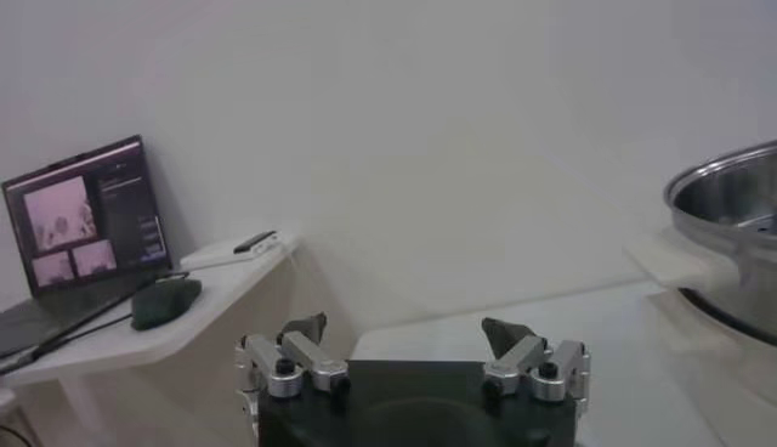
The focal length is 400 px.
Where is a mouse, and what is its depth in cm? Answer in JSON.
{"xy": [163, 301], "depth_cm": 46.0}
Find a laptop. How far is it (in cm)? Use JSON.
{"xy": [81, 204], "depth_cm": 75.5}
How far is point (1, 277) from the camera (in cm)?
86.7
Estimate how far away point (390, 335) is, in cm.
69.3
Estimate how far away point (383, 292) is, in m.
0.711
